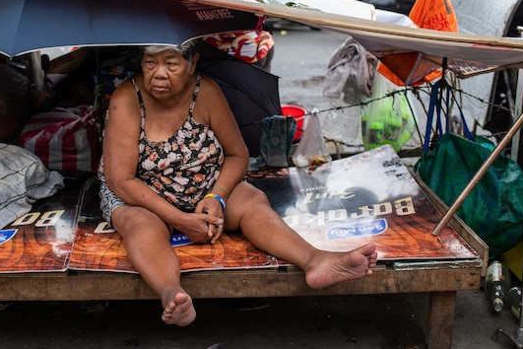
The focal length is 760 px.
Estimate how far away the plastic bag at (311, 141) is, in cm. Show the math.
Opposite edges: (313, 109), (313, 166)
Real size ≈ 32.5 cm
Size in the image = 166 − 109 = 57 px
Depth = focal length × real size / size in the image = 760 × 32.5 / 57 = 433.3 cm
